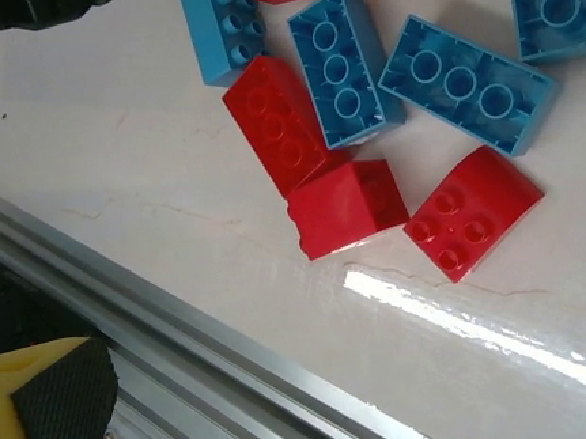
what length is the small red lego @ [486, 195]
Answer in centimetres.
4.9
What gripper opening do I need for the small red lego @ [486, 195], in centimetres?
3.1
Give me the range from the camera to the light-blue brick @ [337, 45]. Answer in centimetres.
23.3
